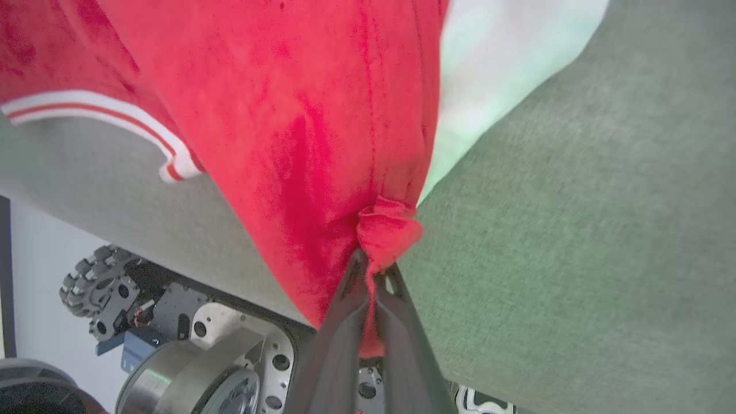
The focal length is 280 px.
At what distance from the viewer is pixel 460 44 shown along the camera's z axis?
90 millimetres

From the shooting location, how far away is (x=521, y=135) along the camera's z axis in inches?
3.96

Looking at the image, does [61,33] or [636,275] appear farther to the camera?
[61,33]

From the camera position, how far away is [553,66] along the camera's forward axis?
0.088m

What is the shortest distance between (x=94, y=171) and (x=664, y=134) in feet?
0.893

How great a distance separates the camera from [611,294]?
0.101 metres

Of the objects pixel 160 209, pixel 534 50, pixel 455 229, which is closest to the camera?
pixel 534 50

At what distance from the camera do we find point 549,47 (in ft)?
0.278

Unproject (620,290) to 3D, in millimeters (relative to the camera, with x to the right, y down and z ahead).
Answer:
(92, 31, 100)

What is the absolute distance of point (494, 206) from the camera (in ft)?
0.349

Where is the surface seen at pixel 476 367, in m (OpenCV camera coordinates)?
(0.048, 0.070, 0.122)

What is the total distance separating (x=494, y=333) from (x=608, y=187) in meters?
0.070

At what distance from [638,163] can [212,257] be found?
0.637 feet

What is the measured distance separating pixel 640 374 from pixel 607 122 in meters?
0.097

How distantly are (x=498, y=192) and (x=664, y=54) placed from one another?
6.7 cm

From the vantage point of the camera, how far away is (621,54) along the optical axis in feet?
0.290

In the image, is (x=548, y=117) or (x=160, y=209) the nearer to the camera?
(x=548, y=117)

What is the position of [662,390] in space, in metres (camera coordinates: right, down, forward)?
(0.115, 0.072, 0.103)

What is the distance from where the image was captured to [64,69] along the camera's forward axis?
0.141 metres

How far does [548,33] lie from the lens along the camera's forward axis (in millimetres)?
83

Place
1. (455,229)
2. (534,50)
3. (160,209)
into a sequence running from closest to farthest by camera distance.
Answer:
(534,50)
(455,229)
(160,209)

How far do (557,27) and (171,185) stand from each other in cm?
18.0

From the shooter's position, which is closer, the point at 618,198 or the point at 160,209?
the point at 618,198
